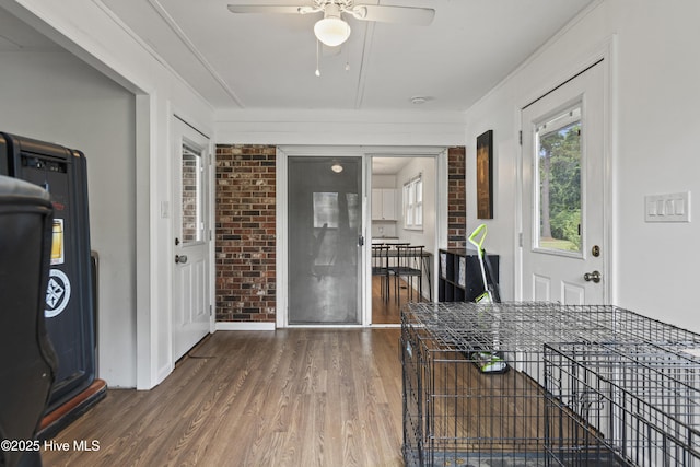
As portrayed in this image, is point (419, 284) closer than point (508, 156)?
No

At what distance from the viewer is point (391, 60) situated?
2850 mm

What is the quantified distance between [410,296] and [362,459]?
14.4ft

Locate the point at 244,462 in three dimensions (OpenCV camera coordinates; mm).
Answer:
(-510, 1105, 1861)

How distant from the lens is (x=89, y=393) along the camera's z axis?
106 cm

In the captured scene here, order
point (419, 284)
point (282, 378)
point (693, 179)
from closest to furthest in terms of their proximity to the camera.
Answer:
point (693, 179) → point (282, 378) → point (419, 284)

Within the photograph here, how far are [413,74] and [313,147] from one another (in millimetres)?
1487

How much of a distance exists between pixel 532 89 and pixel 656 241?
151cm

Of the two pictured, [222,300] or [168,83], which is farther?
[222,300]

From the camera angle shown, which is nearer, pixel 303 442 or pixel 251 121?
pixel 303 442

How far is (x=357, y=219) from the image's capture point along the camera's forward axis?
14.2 ft

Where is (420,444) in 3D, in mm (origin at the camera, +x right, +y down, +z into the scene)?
(283, 846, 1542)

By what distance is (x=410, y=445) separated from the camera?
185 centimetres

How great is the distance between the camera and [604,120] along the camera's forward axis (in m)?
2.03

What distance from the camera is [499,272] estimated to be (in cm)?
331

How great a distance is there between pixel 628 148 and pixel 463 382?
1.79m

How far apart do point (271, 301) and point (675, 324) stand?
343 cm

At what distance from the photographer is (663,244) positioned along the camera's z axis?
1675 mm

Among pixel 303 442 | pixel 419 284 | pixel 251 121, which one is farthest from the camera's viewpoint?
pixel 419 284

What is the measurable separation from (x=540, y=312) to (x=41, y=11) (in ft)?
8.54

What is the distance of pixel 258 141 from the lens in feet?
13.6

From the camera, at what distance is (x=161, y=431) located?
2141 millimetres

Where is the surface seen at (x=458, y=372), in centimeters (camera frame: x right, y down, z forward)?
(85, 109, 302)
